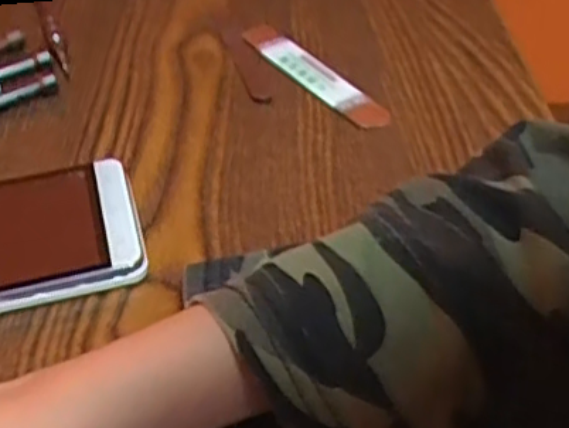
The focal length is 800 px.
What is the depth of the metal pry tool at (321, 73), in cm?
43.6
